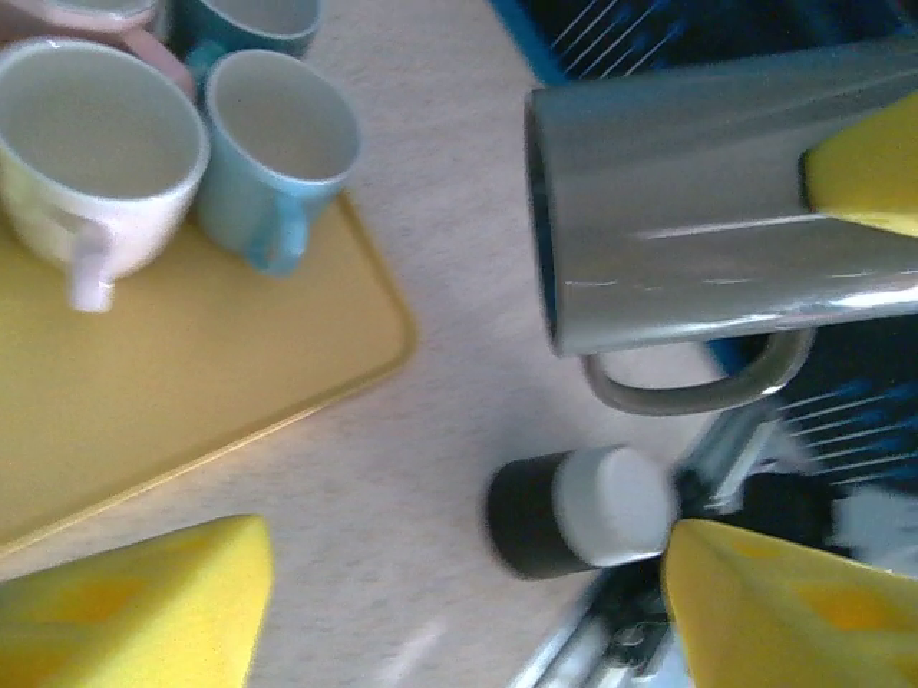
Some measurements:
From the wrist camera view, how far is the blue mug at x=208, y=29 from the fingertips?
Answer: The gap is 31.4 centimetres.
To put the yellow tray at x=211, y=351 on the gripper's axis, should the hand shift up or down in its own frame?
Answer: Go down.
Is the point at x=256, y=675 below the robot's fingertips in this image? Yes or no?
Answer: Yes.
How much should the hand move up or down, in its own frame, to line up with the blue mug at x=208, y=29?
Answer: Shift 8.8 centimetres up.
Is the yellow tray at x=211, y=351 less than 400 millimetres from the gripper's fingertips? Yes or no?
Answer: yes
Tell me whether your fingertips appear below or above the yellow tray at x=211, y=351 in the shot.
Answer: The fingertips appear below the yellow tray at x=211, y=351 in the shot.
